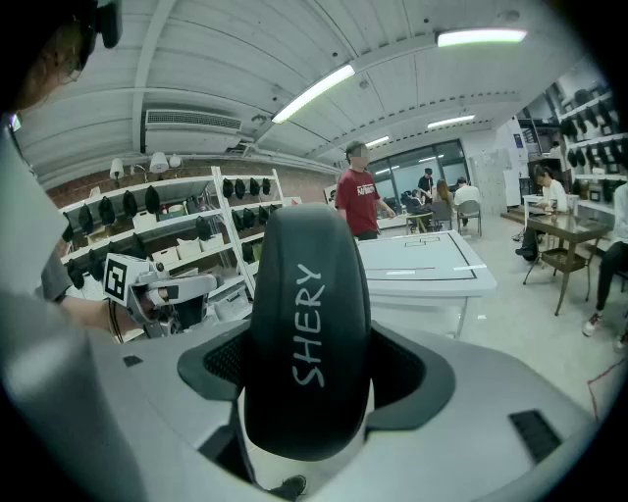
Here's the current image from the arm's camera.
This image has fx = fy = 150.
What's the depth to the spot at (304, 174)?
4.0 meters

The red shirt at pixel (358, 201) is how far from the camera?
1.3 meters

Going by depth from the camera, is the spot at (205, 204) the nearer one relative to the spot at (411, 256)? Write 1 for yes and 0 for no.
0

